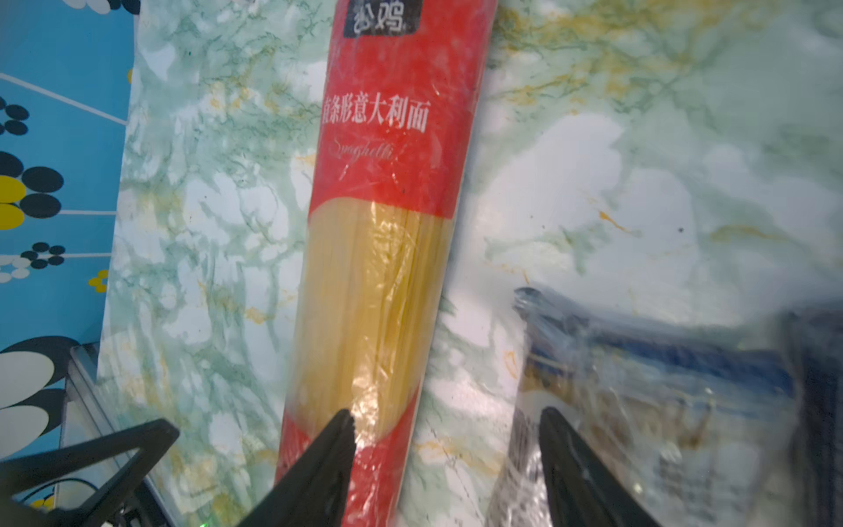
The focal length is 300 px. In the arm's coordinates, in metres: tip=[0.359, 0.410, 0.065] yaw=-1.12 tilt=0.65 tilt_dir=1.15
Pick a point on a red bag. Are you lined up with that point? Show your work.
Red bag: at (379, 250)
Going straight down, the gripper lands at: (489, 367)
Offset right in the image ≈ -0.040 m
Offset up in the image ≈ 0.053 m
Image right, in the arm's axes = (cos(yaw), sin(yaw)) = (cos(-1.12), sin(-1.12)) = (0.436, -0.900)
Image up, in the arm's axes = (-sin(yaw), cos(yaw)) = (0.900, 0.436)
Move = offset right × image right + offset up × image up = -0.040 × (0.436, -0.900) + 0.053 × (0.900, 0.436) = (0.030, 0.059) m
Target = tip + move = (0.359, 0.410) + (0.030, 0.059) = (0.389, 0.469) m
Length of the move = √(0.030² + 0.059²) = 0.066 m
Lined up (within 0.02 m)? 0.066 ≥ 0.02, so no
